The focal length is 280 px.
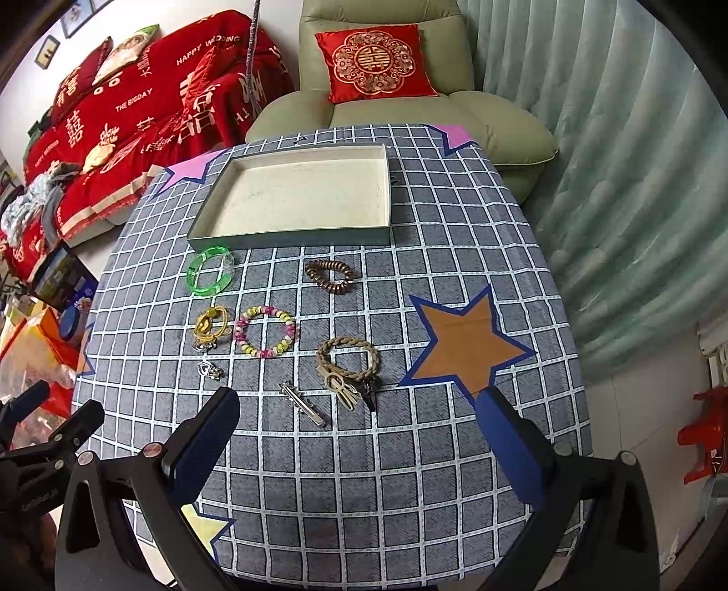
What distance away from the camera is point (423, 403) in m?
0.264

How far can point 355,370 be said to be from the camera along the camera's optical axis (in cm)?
28.4

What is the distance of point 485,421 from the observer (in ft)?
0.318

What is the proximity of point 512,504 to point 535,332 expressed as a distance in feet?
0.661

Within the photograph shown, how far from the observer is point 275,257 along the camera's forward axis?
0.356 meters

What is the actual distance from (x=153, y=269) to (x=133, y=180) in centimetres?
94.0

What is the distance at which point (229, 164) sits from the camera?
43.1cm

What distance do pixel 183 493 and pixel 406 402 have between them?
9.11 inches

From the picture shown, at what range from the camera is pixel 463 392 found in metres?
0.265

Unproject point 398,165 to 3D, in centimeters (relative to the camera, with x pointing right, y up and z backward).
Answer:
(7.1, 25.0, -43.4)

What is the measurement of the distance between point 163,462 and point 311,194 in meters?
0.411

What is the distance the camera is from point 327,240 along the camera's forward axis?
13.64 inches

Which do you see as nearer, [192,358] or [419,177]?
[192,358]

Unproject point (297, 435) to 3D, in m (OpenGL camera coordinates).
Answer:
(-0.059, -0.124, -0.256)

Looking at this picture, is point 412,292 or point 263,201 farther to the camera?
point 263,201

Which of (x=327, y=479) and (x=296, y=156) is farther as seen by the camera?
(x=296, y=156)

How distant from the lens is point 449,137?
1.574ft

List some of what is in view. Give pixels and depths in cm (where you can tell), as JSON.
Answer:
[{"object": "braided ring", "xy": [347, 358]}, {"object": "tray", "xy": [291, 237], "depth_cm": 34.2}, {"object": "flat metal clip", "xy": [302, 404], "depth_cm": 26.6}]
